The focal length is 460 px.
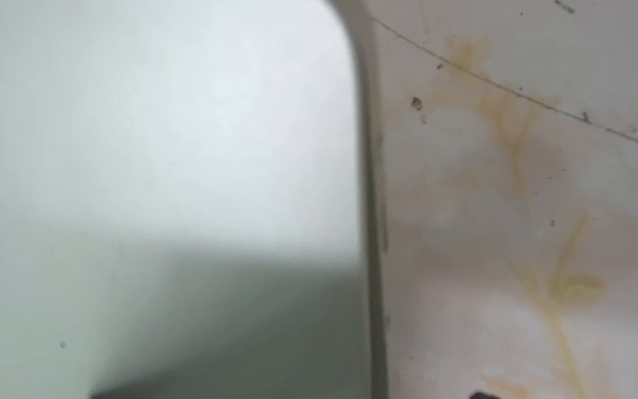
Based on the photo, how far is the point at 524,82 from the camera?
15.0cm

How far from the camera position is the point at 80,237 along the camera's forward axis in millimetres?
77

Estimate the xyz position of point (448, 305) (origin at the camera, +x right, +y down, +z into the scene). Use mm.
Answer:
(45, 34, 168)

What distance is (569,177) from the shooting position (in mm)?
150

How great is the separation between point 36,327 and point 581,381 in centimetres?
15.8

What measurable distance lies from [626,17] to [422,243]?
0.291ft

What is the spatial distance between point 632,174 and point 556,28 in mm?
47

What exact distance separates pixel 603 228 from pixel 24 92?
0.517 feet

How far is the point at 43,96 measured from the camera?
6.7cm

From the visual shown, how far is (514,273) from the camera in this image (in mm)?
159

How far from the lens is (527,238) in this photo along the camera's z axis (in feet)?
0.512

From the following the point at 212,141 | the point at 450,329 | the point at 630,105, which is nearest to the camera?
the point at 212,141

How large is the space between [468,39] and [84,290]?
13.4cm

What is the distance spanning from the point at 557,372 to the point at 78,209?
15.2 centimetres

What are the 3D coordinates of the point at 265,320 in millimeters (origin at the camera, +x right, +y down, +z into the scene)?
(-8, 17, 69)

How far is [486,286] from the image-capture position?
162mm

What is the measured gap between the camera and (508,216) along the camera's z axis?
0.157 metres

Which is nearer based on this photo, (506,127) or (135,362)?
(135,362)

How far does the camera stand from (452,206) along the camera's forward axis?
0.534 feet

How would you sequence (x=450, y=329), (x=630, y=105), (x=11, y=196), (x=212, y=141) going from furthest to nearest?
(x=450, y=329), (x=630, y=105), (x=11, y=196), (x=212, y=141)

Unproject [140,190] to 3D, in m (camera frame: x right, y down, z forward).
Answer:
(-0.027, -0.001, 0.068)

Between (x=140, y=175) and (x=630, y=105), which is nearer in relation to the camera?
(x=140, y=175)

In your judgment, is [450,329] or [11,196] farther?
[450,329]
